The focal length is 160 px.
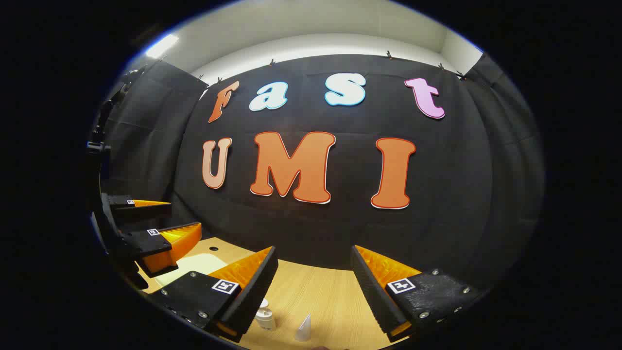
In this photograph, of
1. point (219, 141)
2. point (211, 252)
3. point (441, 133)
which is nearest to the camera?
point (441, 133)

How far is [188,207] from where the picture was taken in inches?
31.89

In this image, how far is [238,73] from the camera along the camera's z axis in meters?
0.789

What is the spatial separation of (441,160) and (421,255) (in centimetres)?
47.2

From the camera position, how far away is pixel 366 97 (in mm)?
543

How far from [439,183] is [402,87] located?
497 mm

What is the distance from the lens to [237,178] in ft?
2.266

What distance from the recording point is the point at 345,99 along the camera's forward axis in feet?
1.868

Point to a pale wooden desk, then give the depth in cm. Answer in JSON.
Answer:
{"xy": [316, 291], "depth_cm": 44.2}

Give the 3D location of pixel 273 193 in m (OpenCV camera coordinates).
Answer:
(-0.167, 0.070, 0.639)

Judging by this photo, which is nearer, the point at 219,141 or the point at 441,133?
the point at 441,133

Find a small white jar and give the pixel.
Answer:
[265, 316]

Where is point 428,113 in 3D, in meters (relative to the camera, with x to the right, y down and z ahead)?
(0.489, -0.317, 0.472)

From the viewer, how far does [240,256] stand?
641 mm

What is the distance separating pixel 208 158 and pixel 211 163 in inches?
2.13

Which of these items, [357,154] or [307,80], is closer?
[357,154]

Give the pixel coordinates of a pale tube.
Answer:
(303,329)

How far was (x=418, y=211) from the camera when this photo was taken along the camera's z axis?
49.8 centimetres

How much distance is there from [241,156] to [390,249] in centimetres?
82.6

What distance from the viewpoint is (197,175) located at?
78.3 centimetres
